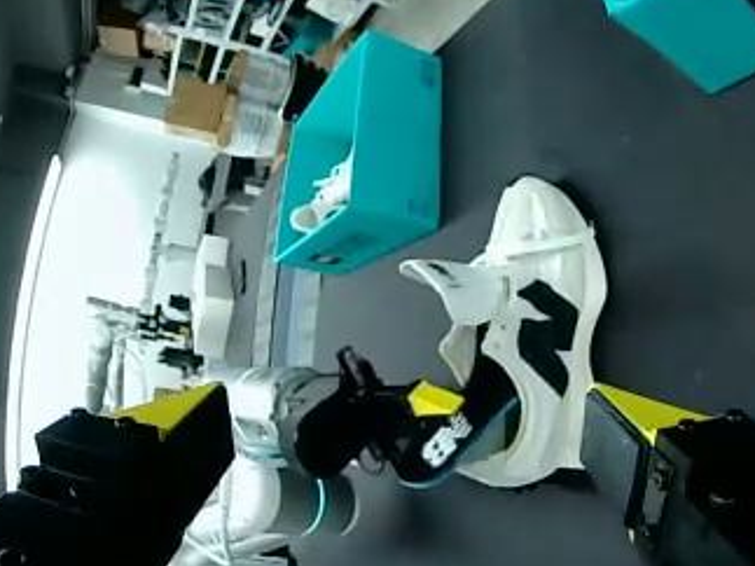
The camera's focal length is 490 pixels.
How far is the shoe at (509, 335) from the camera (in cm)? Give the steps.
True span ≈ 14.5 cm
Endpoints: (442, 355), (602, 309)
Span in pixels = √((602 − 442)² + (355 − 309)²) = 166 px
Distance = focal length × true span ÷ span in pixels = 490 × 14.5 ÷ 166 = 42.8 cm
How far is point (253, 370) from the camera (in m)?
0.541
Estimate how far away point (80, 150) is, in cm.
430.3
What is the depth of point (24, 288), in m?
3.668
